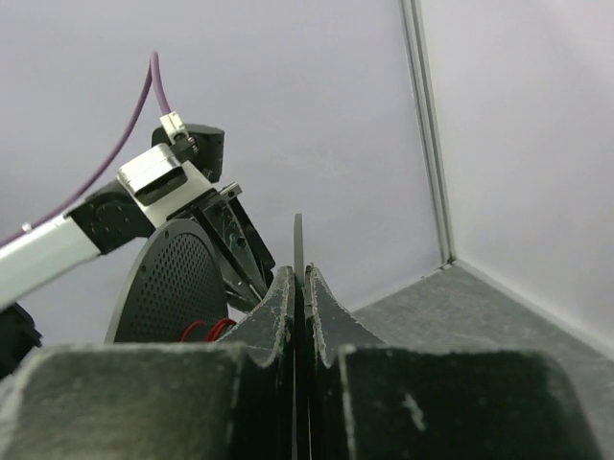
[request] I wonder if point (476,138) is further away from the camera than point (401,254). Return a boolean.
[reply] false
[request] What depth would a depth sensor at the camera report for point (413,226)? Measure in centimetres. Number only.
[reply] 95.2
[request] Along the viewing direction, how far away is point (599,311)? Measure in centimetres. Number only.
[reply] 62.7
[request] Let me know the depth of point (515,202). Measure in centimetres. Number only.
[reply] 71.2
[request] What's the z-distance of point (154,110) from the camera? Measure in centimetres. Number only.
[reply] 69.8
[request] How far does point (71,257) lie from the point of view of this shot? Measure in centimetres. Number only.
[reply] 38.3
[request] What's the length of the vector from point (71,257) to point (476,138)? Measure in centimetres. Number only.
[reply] 72.0
